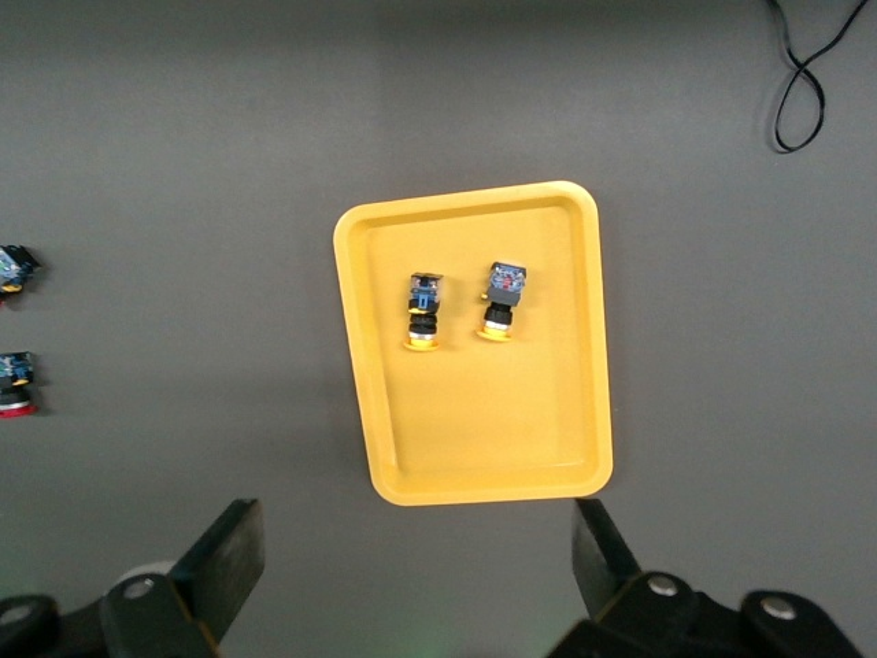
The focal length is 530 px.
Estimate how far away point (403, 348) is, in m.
0.589
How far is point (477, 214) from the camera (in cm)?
54.6
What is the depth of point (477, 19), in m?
0.512
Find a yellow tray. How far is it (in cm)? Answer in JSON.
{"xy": [476, 418], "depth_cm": 59.7}
